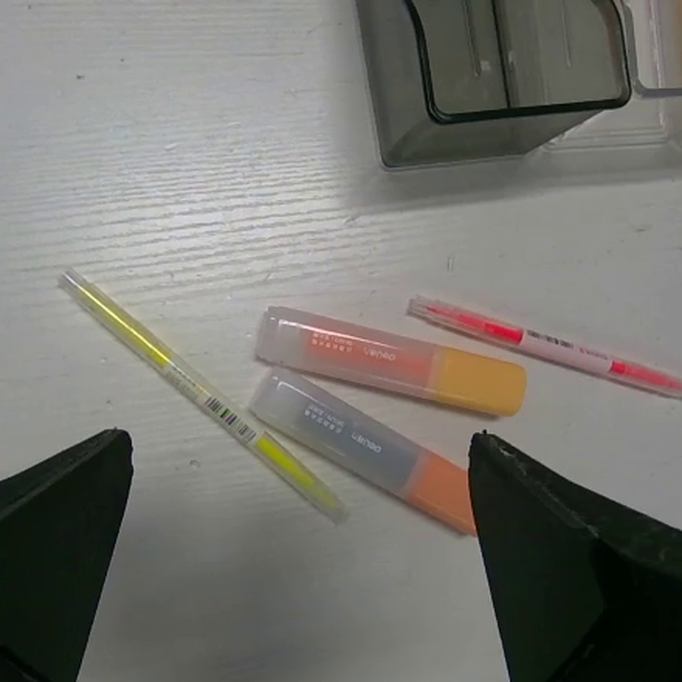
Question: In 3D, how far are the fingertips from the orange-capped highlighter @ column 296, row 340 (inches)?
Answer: 4.2 inches

